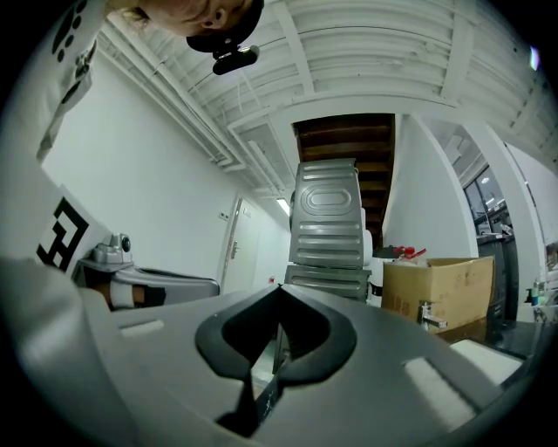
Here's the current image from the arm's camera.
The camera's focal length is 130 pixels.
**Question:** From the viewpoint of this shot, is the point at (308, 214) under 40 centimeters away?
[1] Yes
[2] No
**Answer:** 2

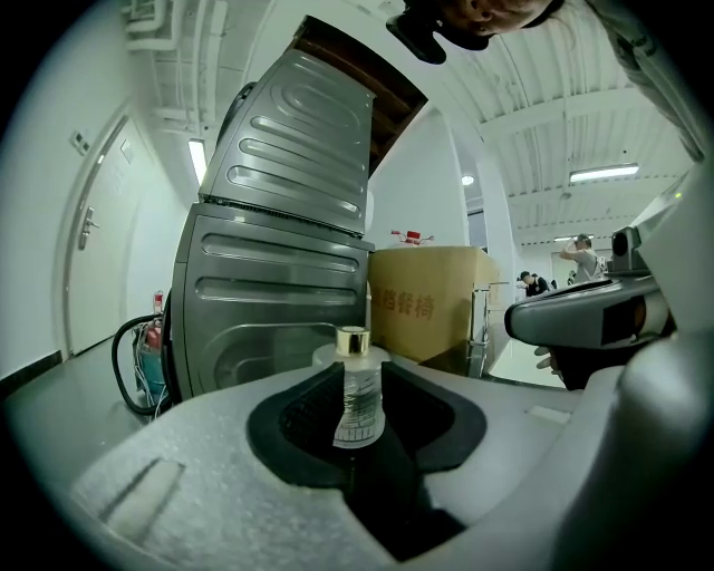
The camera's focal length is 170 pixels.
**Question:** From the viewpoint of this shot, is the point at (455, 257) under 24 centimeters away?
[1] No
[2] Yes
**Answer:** 1

